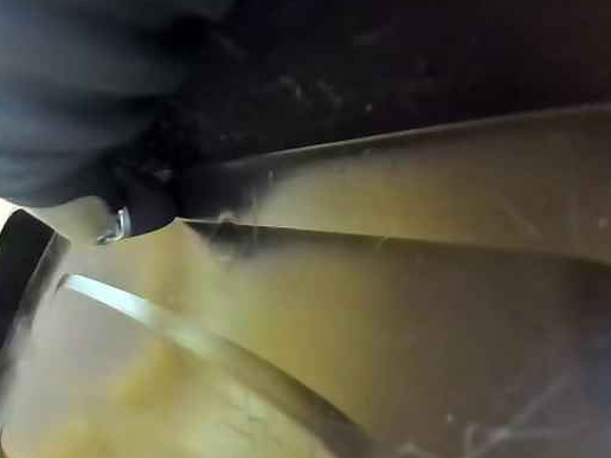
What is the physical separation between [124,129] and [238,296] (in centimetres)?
4.6

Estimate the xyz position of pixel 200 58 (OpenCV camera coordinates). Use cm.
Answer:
(-2.3, -3.7, 8.0)

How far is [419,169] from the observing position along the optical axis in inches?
2.76

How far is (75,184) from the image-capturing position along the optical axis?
8.3cm

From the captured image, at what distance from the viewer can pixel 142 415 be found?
0.10 metres

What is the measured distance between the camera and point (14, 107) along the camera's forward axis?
6.0 centimetres

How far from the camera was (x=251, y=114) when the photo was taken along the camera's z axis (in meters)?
0.09

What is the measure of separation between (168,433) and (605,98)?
0.11 m

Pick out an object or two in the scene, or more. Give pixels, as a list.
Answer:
- cover (36,62)

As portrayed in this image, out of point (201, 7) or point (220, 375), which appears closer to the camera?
point (201, 7)

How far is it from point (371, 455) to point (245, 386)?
0.03m

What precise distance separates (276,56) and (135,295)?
88mm

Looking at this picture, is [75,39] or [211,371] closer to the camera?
[75,39]

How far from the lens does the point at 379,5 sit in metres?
0.06

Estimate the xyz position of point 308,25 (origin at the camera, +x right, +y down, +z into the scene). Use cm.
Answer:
(0.0, -3.7, 6.9)

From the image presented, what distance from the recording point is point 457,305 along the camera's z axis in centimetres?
6.2

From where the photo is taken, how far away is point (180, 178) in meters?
0.11
